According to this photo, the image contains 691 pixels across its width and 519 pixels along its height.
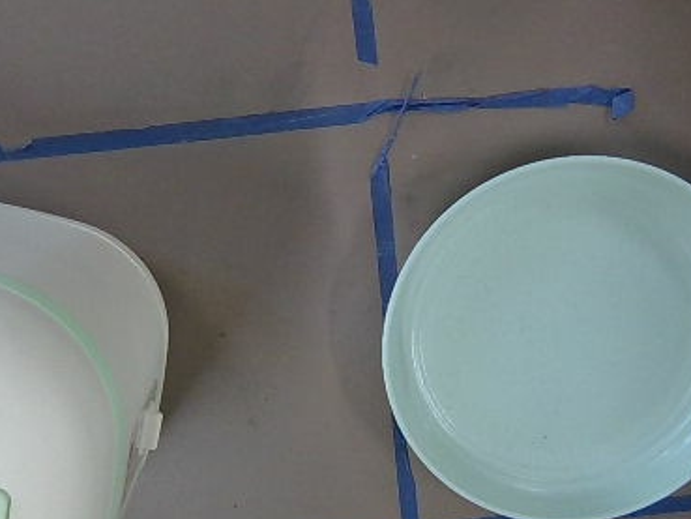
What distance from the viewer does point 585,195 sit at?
0.439 m

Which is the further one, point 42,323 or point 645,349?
point 645,349

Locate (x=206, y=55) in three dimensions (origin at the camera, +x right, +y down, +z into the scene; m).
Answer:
(-0.069, -0.102, 0.435)

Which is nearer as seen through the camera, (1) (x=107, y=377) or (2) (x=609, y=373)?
(1) (x=107, y=377)

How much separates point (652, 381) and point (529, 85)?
175mm

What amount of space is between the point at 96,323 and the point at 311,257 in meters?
0.151

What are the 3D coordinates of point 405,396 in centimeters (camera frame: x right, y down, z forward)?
(3.2, 7.3, 45.9)

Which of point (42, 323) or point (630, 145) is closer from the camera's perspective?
point (42, 323)

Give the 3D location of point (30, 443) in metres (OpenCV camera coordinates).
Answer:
(-0.105, 0.061, 0.290)

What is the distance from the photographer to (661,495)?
470 mm

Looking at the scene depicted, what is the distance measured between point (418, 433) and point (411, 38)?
20.6 cm

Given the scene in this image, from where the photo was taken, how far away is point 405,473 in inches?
19.21

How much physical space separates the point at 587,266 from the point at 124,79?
10.11 inches

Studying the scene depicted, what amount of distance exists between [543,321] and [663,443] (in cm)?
9.8

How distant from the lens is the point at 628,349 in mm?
465

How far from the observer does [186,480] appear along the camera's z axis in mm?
488

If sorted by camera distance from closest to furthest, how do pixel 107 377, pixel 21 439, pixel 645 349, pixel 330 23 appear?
1. pixel 21 439
2. pixel 107 377
3. pixel 330 23
4. pixel 645 349

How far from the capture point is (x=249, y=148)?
1.463ft

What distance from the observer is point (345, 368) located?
1.554 ft

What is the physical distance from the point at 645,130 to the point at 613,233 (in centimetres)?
5.6

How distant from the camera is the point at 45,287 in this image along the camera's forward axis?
1.052ft

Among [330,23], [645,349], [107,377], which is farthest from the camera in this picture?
[645,349]

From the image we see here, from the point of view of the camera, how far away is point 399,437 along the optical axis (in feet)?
1.585
